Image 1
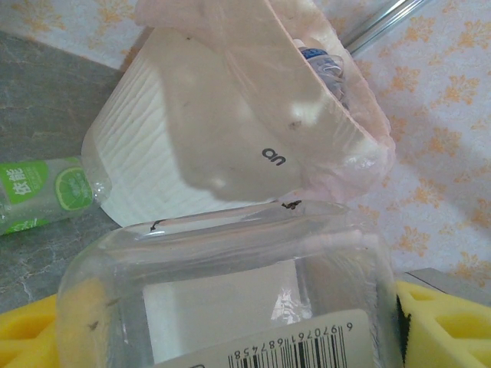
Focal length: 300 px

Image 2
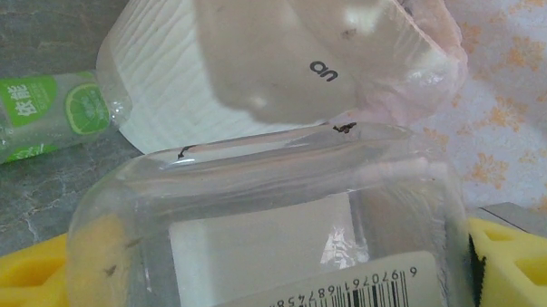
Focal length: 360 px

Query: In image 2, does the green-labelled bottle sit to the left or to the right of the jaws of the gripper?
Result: left
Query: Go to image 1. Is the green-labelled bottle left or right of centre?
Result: left
